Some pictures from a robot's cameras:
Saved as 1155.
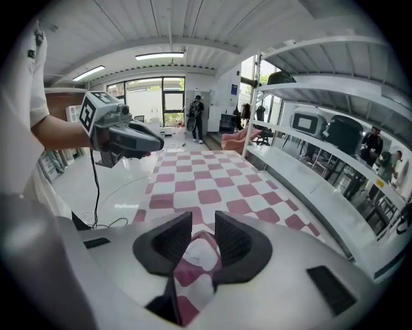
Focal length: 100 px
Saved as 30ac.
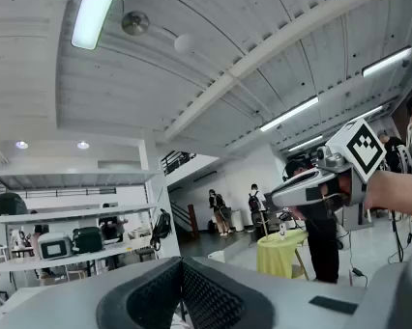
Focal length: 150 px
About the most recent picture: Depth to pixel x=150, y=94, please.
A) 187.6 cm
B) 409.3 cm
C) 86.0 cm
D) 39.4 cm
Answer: A
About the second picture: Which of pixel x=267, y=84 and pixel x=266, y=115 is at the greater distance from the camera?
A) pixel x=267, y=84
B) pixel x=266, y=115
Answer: B
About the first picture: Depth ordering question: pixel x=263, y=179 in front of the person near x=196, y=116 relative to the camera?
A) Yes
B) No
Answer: A
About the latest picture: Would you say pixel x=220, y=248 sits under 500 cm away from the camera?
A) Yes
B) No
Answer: A
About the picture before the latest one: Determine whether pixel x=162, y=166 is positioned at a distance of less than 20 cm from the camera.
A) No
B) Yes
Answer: A
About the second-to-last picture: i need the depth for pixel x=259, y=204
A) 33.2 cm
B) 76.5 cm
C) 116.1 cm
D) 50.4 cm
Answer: A
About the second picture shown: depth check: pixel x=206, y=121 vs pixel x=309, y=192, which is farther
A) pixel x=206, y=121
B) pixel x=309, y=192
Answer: A
